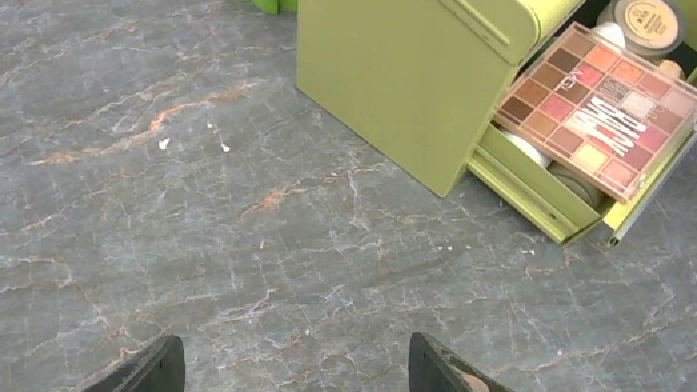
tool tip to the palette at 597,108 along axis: 24.7 cm.
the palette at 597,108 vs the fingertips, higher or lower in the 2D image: Higher.
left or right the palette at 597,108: Right.
